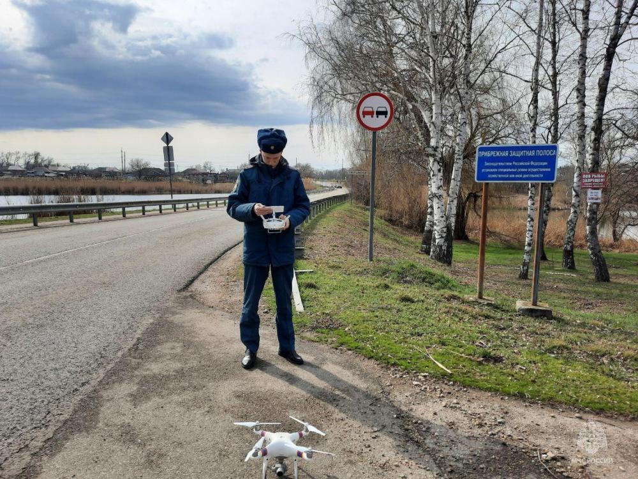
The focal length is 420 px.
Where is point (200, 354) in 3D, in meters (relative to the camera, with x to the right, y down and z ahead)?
(-1.19, 1.15, 4.18)

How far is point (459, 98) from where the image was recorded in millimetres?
12695

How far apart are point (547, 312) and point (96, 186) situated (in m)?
39.9

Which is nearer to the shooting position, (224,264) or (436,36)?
(224,264)

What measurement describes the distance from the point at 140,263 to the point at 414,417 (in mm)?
7266

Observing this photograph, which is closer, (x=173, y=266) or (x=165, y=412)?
(x=165, y=412)

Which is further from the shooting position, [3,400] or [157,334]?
[157,334]

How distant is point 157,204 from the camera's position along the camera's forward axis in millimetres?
24547

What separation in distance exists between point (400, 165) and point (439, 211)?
5.38m

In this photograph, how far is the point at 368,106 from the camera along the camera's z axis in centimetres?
761

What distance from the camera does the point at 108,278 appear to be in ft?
24.4

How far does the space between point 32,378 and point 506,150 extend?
21.7ft

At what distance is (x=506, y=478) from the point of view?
251 cm

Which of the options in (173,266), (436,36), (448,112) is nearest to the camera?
(173,266)

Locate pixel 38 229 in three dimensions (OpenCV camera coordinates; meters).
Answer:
(-10.13, -0.36, 15.09)

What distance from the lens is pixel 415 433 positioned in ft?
9.70

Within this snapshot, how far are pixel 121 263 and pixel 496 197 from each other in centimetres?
2096

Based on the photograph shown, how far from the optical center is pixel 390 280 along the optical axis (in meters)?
7.70

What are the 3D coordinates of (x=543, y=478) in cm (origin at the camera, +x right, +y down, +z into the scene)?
(136, 144, 252)

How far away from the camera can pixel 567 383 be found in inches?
146

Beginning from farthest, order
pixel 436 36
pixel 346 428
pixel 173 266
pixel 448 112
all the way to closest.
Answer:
pixel 448 112 → pixel 436 36 → pixel 173 266 → pixel 346 428

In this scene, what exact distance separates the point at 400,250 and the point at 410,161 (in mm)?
4568

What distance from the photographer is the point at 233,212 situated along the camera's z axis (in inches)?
152
